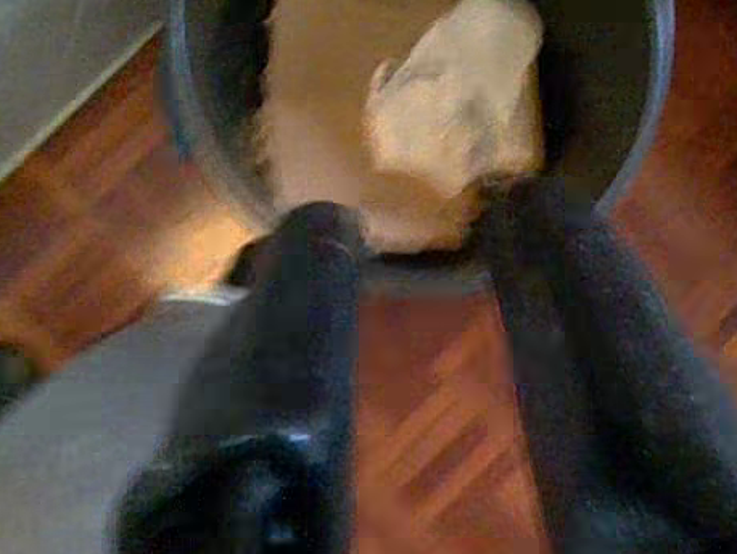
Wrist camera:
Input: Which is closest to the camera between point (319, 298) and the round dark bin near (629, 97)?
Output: point (319, 298)
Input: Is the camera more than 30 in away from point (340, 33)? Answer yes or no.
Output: No
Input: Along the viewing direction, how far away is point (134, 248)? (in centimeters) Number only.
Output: 66.6
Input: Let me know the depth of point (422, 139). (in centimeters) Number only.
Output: 51.1
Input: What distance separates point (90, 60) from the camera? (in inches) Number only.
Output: 25.6
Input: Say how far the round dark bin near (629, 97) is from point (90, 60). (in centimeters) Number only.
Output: 50.8
